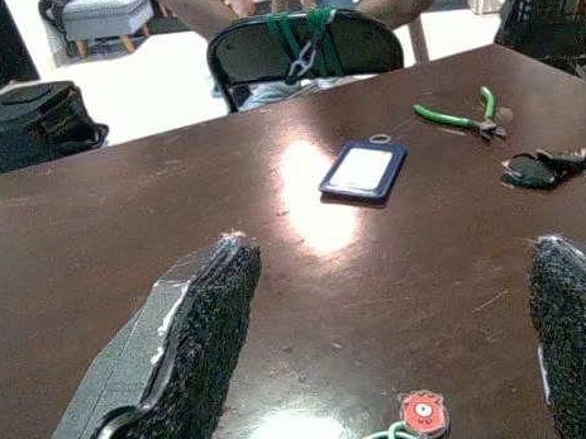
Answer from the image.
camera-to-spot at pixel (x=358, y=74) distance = 40.0in.
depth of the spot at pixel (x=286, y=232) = 18.5in.
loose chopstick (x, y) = No loose chopstick in view.
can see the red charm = Yes.
